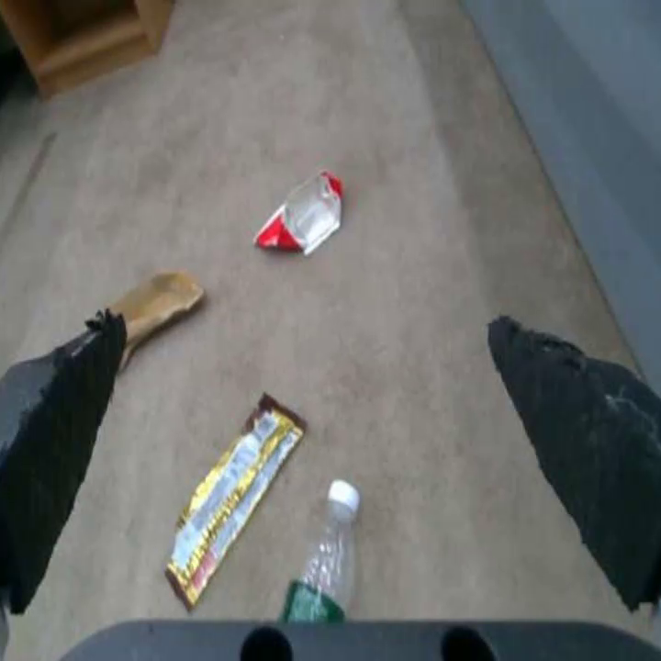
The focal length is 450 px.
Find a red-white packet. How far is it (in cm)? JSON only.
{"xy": [301, 216], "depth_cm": 72.0}
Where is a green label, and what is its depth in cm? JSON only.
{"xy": [314, 605], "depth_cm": 39.9}
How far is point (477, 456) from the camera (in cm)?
48.5
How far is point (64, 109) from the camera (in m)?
1.315
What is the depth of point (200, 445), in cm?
59.2
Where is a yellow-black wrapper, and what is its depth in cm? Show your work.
Pixel: (235, 499)
Edge pixels: (197, 485), (249, 518)
Apparent span = sqrt((249 - 197)**2 + (518 - 485)**2) = 62 px
Real span ~ 7.6 cm
Depth = focal length * real span / apparent span = 450 * 7.6 / 62 = 55.2 cm
